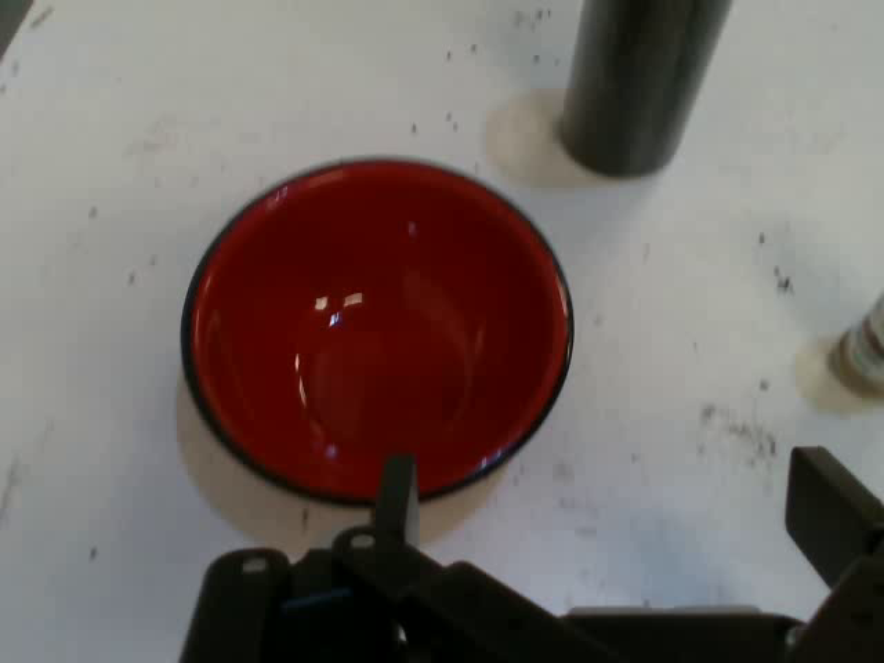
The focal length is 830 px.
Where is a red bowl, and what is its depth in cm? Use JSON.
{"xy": [375, 323], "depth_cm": 39.9}
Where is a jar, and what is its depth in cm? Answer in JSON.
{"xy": [638, 83], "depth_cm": 38.1}
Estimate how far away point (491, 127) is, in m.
0.46
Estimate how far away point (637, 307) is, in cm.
40.6
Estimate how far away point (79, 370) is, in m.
0.39
